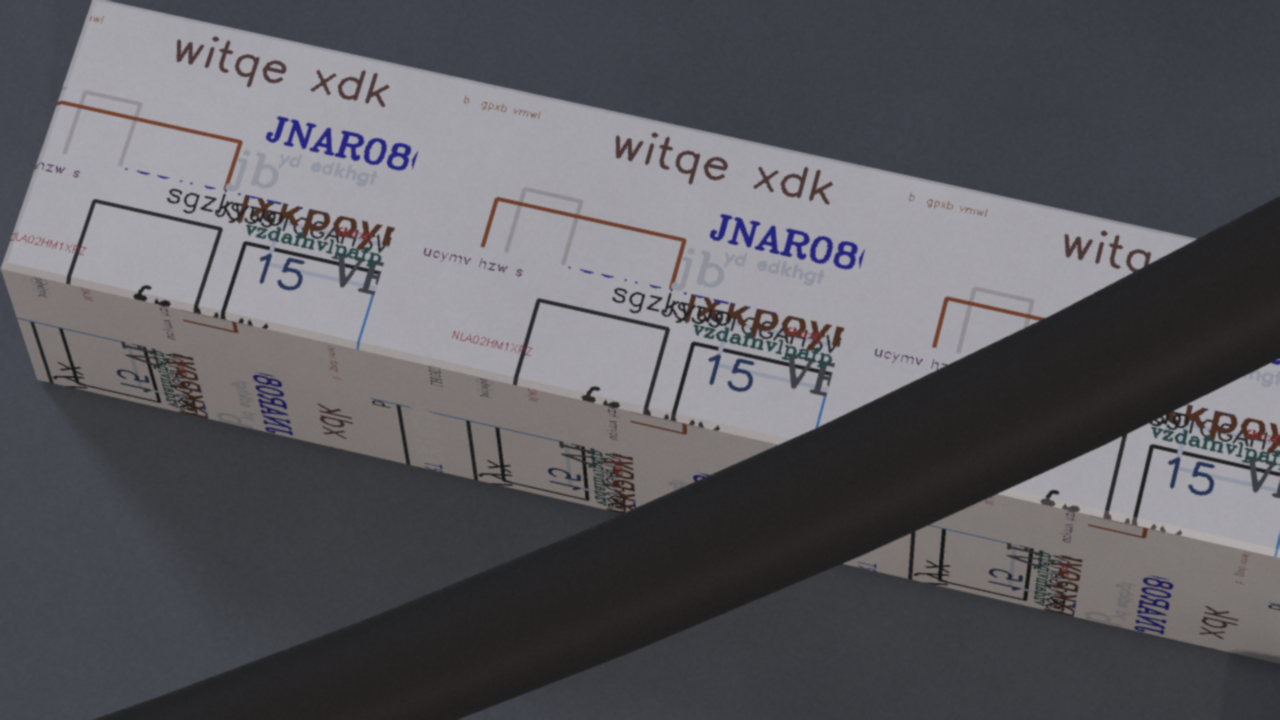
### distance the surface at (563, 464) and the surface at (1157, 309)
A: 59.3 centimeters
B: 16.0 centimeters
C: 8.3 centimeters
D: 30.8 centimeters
D

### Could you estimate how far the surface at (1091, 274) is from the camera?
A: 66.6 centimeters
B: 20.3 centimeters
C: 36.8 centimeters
A

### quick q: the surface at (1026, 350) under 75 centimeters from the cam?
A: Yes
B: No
A

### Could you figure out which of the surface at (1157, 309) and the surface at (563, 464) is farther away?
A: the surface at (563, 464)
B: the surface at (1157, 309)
A

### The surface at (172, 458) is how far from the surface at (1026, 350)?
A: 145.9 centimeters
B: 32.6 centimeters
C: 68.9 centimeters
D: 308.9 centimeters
B

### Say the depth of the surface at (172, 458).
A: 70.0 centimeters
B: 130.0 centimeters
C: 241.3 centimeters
A

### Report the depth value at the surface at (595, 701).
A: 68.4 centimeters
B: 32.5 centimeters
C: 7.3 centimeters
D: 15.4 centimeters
A

